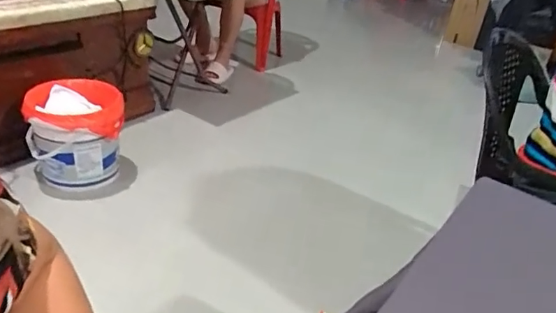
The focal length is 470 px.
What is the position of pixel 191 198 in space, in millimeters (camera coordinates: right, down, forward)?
(-377, 182, 2066)

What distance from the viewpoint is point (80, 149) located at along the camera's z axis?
1428 millimetres

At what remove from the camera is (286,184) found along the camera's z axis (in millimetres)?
1947

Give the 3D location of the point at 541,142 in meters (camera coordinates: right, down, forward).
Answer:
(0.507, -0.027, 0.918)

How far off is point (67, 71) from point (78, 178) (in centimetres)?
48.3

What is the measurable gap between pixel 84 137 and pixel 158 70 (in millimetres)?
1137

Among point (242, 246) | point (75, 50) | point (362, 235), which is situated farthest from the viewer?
point (242, 246)

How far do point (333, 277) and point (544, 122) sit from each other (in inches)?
48.61

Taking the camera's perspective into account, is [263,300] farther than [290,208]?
No

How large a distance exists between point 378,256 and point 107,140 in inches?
42.44

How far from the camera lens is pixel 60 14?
1542 mm

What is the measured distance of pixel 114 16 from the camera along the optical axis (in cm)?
174.3

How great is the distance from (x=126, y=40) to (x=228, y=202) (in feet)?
2.575

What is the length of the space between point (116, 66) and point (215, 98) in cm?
64.3

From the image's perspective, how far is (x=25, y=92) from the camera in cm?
144.8

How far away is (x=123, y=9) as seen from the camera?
1761 mm

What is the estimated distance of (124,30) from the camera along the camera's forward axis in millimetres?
1789

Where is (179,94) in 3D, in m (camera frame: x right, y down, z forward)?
(-0.509, -0.320, 2.463)

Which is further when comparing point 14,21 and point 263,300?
point 14,21

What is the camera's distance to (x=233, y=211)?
6.812ft

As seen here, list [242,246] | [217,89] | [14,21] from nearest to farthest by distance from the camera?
[14,21]
[242,246]
[217,89]

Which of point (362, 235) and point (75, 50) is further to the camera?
point (362, 235)

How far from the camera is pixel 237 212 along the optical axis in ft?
6.765
